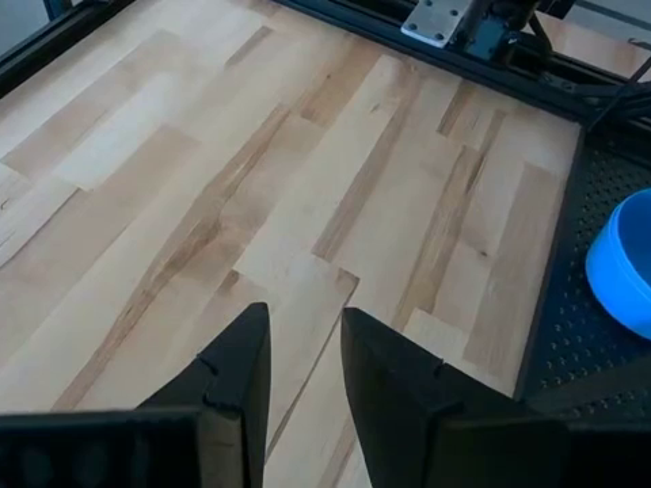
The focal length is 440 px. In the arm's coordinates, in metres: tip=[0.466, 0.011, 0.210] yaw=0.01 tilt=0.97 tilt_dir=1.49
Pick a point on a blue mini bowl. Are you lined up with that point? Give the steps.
Blue mini bowl: pixel (644, 251)
Spot straight below the gripper: (247, 460)
Gap right in the picture ≈ 0.317 m
Gap up in the picture ≈ 0.156 m
Picture right, in the arm's axes = (cos(yaw), sin(yaw)) = (cos(0.01), sin(0.01)) = (1.000, 0.010)
Picture up, in the arm's axes = (-sin(yaw), cos(yaw)) = (-0.010, 1.000)
Move = gap right × picture right + gap up × picture up = 0.317 × (1.000, 0.010) + 0.156 × (-0.010, 1.000) = (0.315, 0.159) m
New position = tip + move = (0.466, 0.011) + (0.315, 0.159) = (0.781, 0.170) m
Distance to move = √(0.315² + 0.159²) = 0.353 m
Lined up (within 0.02 m)? 0.353 ≥ 0.02, so no
